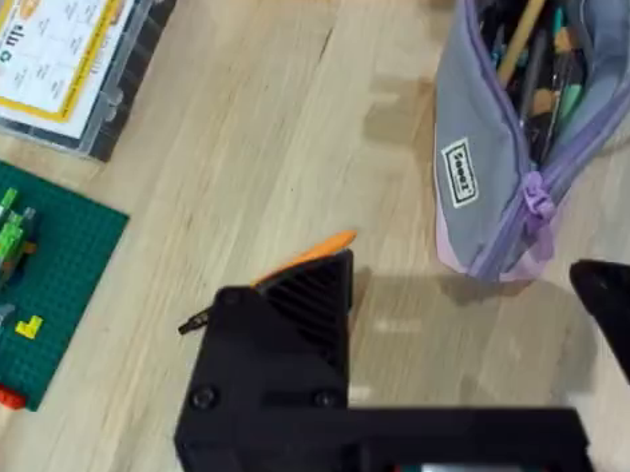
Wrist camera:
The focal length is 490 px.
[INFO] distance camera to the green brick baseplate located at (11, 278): 0.401 meters
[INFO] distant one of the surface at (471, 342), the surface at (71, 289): the surface at (71, 289)
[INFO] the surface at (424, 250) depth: 0.344 meters
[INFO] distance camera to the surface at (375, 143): 0.366 meters
